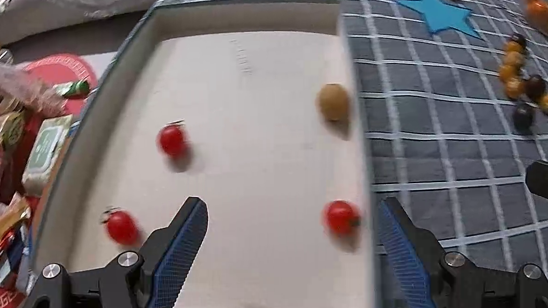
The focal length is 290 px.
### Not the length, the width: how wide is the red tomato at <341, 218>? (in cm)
1.8 cm.

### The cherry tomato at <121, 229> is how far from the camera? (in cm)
14.5 cm.

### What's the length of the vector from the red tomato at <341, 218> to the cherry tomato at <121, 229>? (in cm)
13.2 cm.

